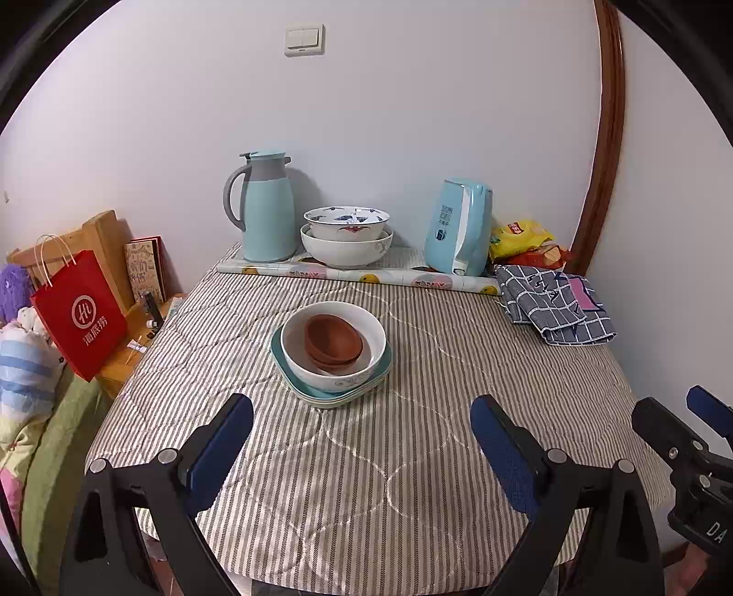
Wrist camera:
The distance between the lens and the white wall at 412,114 is 506mm.
The distance between the lens and point 139,247 is 659mm.
The distance between the lens and point 288,413 is 322mm.
The distance between the lens and point 318,403 is 311mm.
The distance between the lens and point 524,208 is 623mm.
